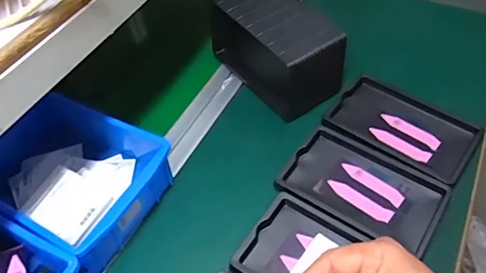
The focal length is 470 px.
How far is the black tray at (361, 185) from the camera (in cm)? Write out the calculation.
Edges: (294, 155), (438, 224)
Physical span: about 16.7 cm
Span in the image = sqrt((438 - 294)^2 + (224 - 155)^2) = 160 px
Depth = focal length * physical span / span in the image = 470 * 16.7 / 160 = 49.1 cm
